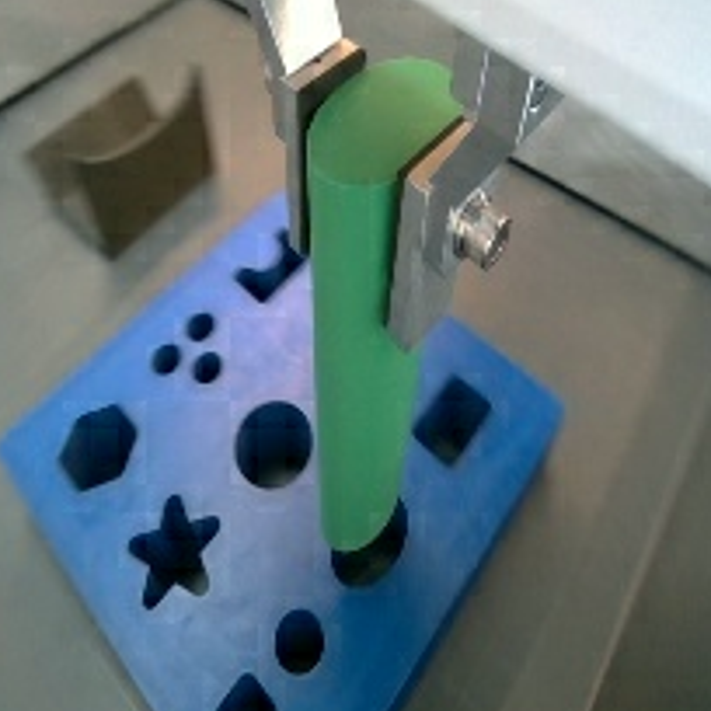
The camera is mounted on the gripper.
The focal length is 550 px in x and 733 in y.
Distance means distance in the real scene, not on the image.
distance between point (x=472, y=541) and point (x=179, y=238): 31 centimeters
point (x=388, y=472)-point (x=371, y=95) closer to camera: Point (x=371, y=95)
measured depth of point (x=179, y=238): 45 centimeters
point (x=472, y=541) camera depth: 27 centimeters
measured depth of point (x=615, y=141): 46 centimeters
est. distance point (x=388, y=472) to point (x=615, y=141): 36 centimeters
